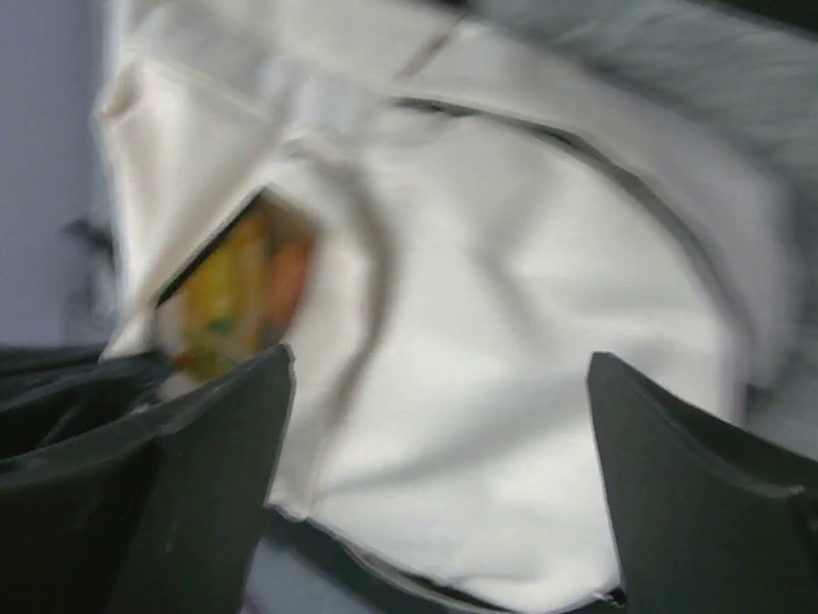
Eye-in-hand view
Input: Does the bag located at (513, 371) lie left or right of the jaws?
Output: I'm going with right.
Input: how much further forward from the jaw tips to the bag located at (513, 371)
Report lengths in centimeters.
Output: Still 5.4 centimeters.
